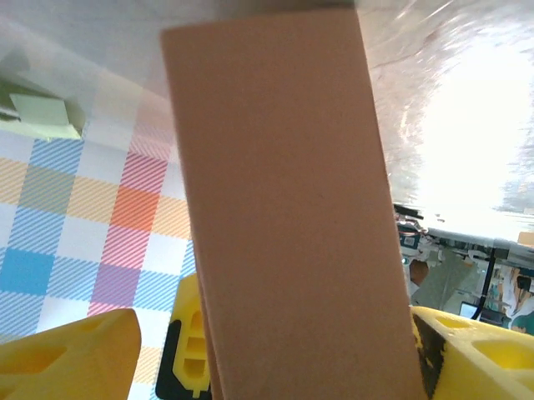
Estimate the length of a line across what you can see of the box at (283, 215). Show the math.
Actual size ≈ 4.1 cm
Opposite edges: (191, 229), (390, 199)
Size in pixels = √((390 − 191)² + (229 − 199)²) = 201 px
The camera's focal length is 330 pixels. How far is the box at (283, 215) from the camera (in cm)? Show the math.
Distance = focal length × actual size / size in pixels = 330 × 4.1 / 201 = 6.7 cm
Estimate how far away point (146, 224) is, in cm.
74.1
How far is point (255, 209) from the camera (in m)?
0.067
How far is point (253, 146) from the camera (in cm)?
6.7
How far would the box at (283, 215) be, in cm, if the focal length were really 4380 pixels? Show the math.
Distance = focal length × actual size / size in pixels = 4380 × 4.1 / 201 = 89.3 cm
